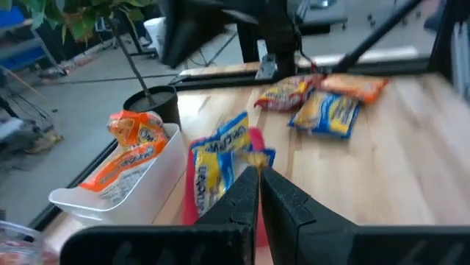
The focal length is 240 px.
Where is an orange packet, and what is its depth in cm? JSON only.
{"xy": [361, 87], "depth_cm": 52.5}
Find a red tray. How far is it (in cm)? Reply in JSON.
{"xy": [189, 212], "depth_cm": 30.9}
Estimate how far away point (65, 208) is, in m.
0.335
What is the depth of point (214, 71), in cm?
85.2
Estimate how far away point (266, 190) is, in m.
0.087
